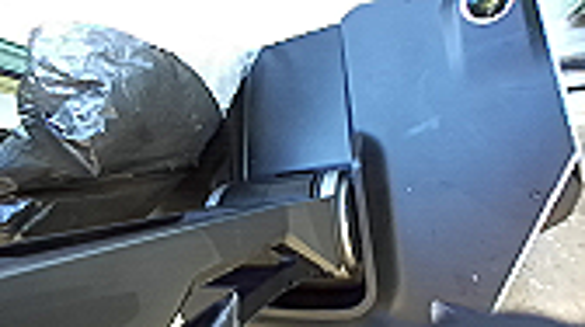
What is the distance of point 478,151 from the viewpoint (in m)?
0.368

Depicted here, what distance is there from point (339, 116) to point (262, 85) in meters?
0.161

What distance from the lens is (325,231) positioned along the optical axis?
0.314 metres

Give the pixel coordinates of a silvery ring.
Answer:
(346, 227)

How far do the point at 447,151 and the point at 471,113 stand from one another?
0.054 metres

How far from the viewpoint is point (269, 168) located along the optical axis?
502 millimetres

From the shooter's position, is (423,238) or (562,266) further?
(562,266)

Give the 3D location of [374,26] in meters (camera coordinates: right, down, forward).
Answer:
(0.116, -0.194, 0.440)

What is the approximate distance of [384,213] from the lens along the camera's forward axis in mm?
382

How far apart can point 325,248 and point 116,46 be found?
0.989 ft

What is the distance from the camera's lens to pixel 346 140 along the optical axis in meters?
0.450

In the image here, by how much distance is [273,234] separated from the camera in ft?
0.805

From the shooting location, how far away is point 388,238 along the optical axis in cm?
37.5

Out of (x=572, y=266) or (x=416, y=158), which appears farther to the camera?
(x=572, y=266)

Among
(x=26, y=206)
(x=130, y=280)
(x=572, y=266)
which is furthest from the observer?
(x=572, y=266)

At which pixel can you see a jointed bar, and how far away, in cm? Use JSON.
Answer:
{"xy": [113, 269], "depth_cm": 12.3}

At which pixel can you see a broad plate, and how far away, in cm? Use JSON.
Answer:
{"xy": [461, 165], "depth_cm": 37.1}

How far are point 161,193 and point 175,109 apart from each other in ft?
0.381

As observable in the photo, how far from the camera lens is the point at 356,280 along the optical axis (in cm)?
37.5

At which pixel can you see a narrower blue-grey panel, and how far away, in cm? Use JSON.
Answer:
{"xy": [297, 106], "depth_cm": 51.0}

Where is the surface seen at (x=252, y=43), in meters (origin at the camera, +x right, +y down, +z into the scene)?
(-0.069, -0.212, 0.554)
